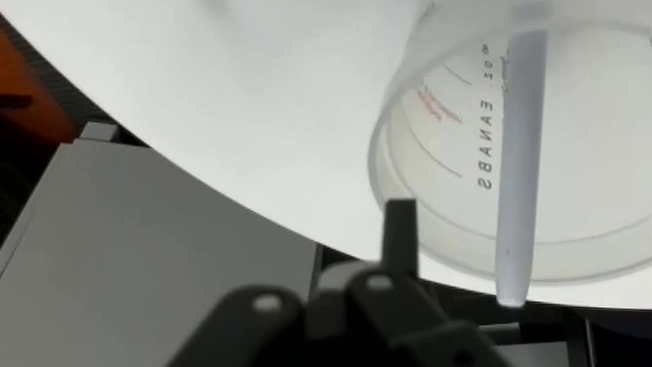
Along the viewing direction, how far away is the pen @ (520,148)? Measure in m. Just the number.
0.176
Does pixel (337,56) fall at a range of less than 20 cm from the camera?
no
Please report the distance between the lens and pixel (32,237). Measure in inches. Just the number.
46.7
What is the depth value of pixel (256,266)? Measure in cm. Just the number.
121.5
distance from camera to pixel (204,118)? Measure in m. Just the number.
0.339
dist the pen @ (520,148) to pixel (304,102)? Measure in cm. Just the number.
16.0
